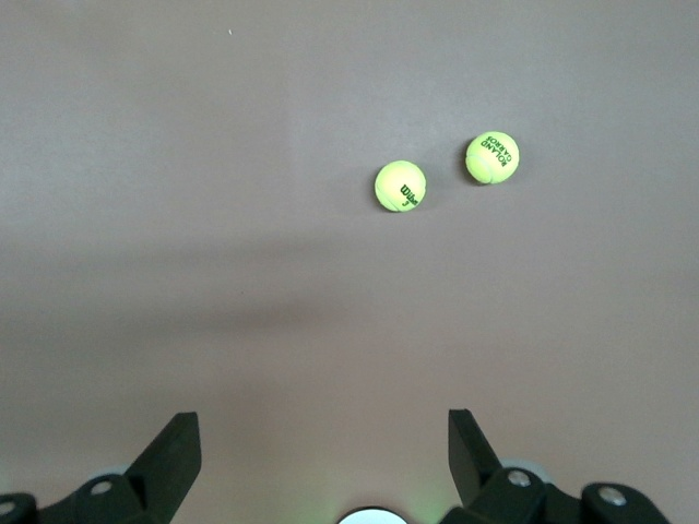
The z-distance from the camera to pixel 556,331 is 649 mm.
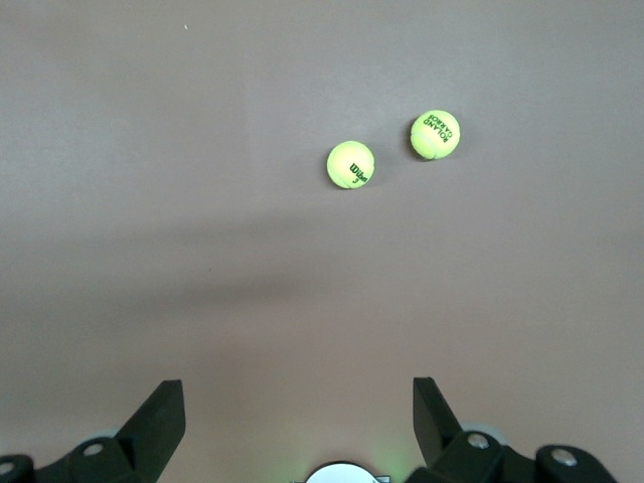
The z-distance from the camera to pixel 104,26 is 558 mm.
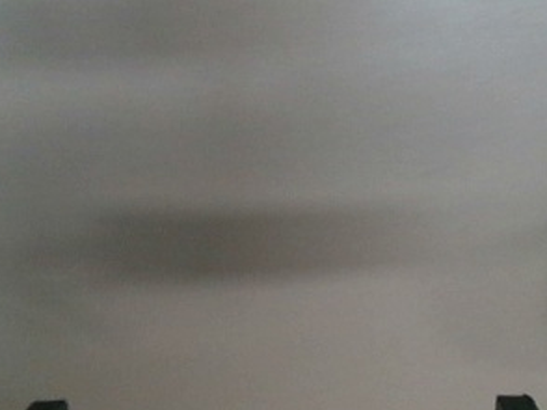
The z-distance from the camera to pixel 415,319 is 311 mm.
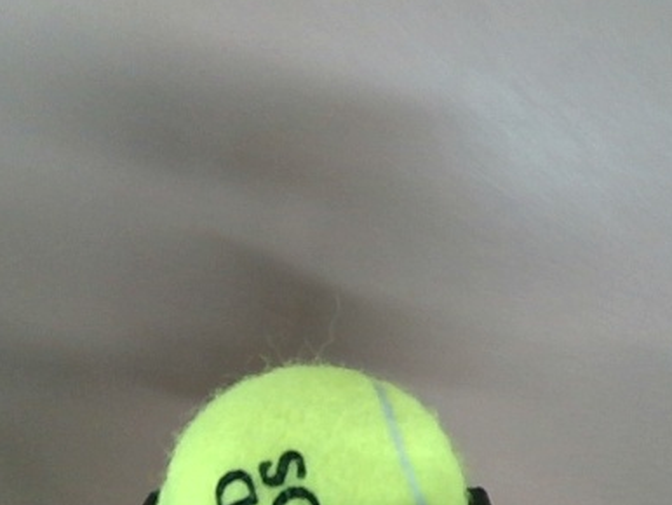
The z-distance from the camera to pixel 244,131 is 274 mm.
